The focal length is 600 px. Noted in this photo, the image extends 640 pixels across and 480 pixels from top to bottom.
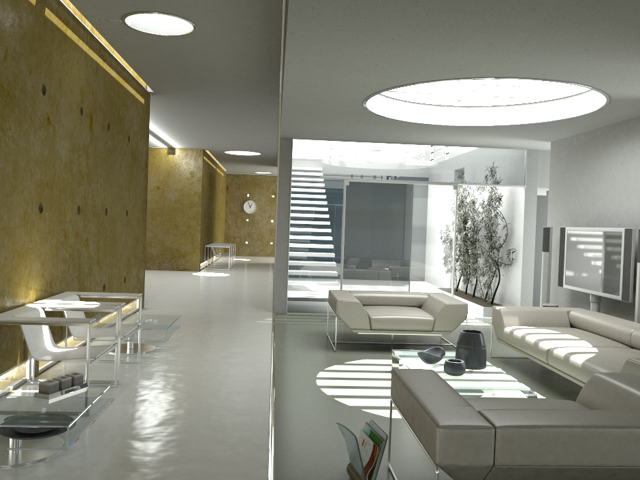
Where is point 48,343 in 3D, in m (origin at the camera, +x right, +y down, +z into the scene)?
(-2.09, 0.80, 4.65)

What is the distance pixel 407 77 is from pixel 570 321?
3123 millimetres

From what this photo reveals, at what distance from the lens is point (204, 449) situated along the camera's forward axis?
145 inches

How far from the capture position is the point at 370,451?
328cm

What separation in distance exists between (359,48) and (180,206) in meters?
12.4

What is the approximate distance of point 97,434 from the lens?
12.7 ft

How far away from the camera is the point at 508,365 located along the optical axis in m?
6.29

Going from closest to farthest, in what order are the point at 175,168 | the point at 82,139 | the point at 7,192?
the point at 7,192 → the point at 82,139 → the point at 175,168

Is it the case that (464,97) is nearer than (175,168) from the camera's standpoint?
Yes

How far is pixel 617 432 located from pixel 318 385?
9.77ft

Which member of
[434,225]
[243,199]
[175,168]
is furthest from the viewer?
[243,199]

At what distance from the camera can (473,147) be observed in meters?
9.49

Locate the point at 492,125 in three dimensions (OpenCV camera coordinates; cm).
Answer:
(214, -142, 747)

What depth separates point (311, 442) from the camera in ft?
12.7

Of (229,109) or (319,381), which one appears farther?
(229,109)

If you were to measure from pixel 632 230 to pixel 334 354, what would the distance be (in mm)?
3370

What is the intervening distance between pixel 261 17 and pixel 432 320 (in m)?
3.63

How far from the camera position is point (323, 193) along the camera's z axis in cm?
933

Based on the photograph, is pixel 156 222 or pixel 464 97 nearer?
pixel 464 97

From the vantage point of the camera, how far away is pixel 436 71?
197 inches

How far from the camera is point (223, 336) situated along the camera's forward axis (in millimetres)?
7278

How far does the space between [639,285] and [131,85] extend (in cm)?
658

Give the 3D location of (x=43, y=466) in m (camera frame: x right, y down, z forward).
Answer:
(-1.54, 1.25, 3.35)
